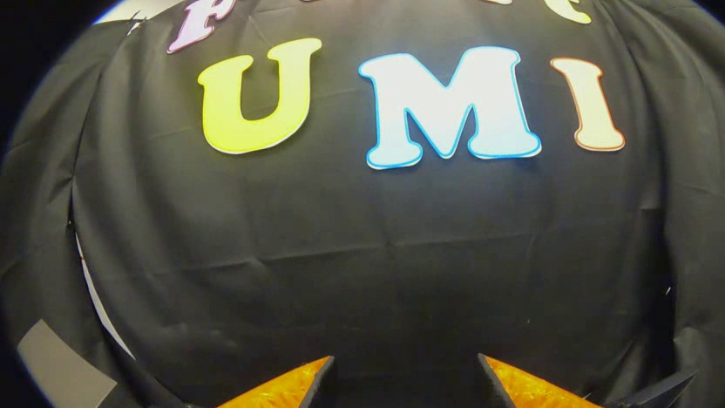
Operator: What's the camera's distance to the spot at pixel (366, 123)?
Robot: About 22.4 inches
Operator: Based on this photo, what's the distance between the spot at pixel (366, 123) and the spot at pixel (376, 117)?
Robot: About 1.0 inches
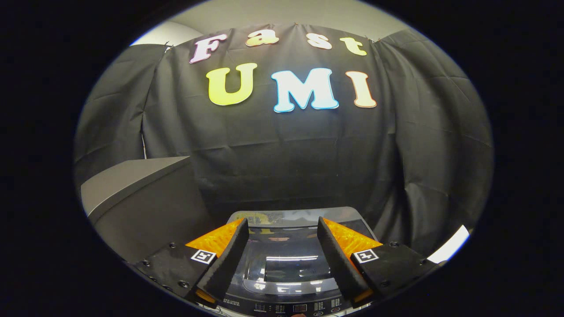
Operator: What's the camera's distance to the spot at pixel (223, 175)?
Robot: About 31.1 inches
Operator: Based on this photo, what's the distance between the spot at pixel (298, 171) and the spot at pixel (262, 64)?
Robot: About 30.7 inches
